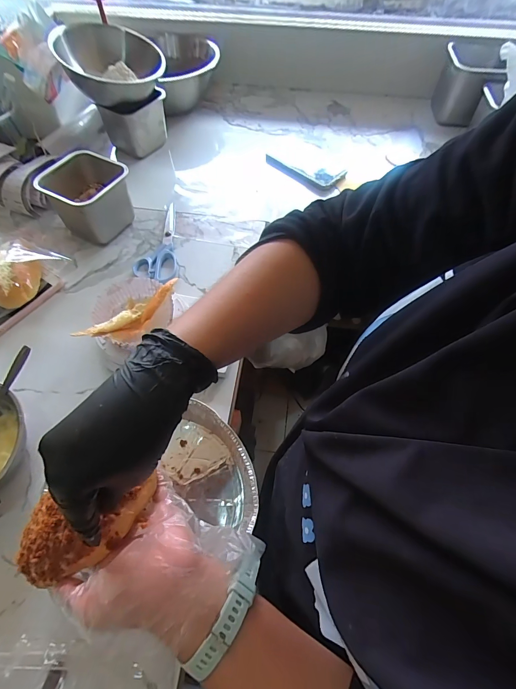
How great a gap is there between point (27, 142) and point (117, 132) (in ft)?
0.609

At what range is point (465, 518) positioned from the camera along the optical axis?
0.125 metres

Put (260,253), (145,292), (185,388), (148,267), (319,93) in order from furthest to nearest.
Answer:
(319,93), (148,267), (145,292), (260,253), (185,388)

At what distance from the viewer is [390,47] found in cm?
78.9

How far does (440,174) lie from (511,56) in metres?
0.571

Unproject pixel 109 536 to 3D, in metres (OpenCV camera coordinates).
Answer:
(-0.123, 0.158, 0.261)

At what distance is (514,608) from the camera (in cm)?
10.2

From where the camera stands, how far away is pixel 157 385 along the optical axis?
0.637 feet

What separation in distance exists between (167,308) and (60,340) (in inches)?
6.74

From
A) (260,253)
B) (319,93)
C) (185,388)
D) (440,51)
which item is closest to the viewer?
(185,388)

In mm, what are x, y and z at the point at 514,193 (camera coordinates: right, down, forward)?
(129, -75, 177)

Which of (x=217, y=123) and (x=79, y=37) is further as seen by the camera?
(x=217, y=123)

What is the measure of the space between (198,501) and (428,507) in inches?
11.50

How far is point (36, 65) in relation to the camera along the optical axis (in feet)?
2.047

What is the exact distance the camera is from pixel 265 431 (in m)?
1.267

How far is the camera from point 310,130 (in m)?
0.807

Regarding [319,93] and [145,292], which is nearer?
[145,292]

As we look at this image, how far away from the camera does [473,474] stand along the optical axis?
0.135 metres

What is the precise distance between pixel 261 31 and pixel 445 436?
974 millimetres

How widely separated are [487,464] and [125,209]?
2.013 ft

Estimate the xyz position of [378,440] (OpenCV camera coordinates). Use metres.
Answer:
(0.060, 0.049, 0.166)

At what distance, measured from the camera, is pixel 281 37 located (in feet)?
2.558

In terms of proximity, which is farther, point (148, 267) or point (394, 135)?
point (394, 135)
